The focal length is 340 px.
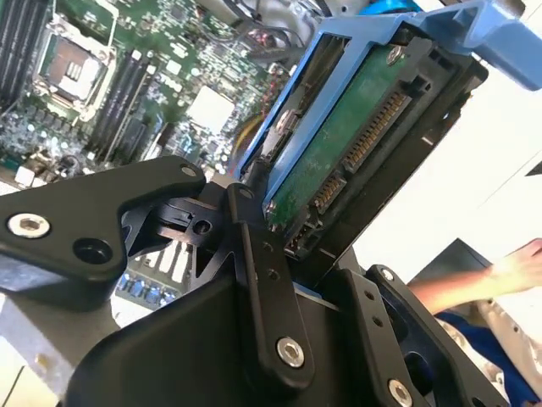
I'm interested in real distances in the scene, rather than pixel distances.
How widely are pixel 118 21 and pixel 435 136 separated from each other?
405 mm

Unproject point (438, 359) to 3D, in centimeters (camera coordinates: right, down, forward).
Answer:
(4.7, 4.4, 9.2)

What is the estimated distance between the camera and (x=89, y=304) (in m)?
0.065

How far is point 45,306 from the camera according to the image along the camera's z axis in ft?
0.208

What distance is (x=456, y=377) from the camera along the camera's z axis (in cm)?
8.5

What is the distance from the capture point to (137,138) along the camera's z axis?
1.452 ft

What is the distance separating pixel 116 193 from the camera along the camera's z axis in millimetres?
84

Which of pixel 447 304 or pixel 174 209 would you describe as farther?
pixel 447 304

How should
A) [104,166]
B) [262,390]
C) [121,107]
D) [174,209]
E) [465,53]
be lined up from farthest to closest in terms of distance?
[104,166] → [121,107] → [174,209] → [465,53] → [262,390]

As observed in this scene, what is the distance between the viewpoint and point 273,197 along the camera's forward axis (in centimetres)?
13.2

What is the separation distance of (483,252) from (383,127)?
0.854 metres

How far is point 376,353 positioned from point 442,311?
1024 mm

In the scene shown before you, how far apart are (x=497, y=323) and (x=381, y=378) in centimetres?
115.9

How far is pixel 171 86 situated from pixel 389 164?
1.241 feet

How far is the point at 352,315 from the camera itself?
0.294 ft

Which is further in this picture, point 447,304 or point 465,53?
point 447,304

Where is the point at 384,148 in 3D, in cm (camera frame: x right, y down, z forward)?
(3.2, -1.5, 9.3)

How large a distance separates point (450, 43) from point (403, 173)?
35 millimetres

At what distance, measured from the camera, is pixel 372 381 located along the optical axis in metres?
0.071

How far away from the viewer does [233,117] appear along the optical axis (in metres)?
0.436

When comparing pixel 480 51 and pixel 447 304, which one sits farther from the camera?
pixel 447 304

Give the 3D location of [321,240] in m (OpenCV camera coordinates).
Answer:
(0.017, 0.012, 0.107)

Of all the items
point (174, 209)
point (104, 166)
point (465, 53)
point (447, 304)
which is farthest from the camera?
point (447, 304)
